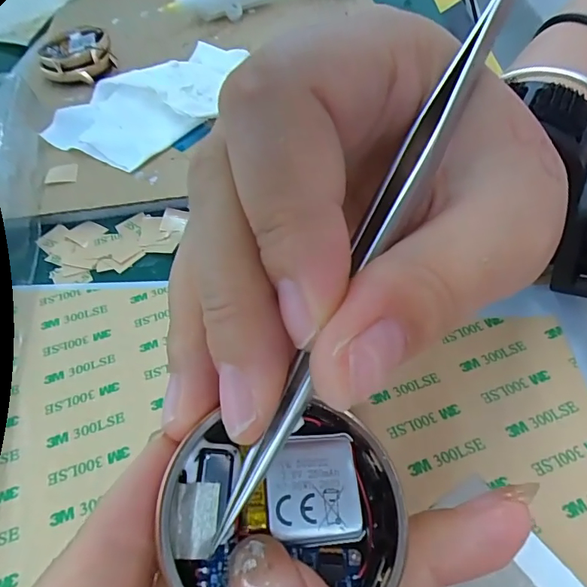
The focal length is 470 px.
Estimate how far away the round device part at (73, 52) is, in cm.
30.5
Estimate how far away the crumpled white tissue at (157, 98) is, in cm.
26.6
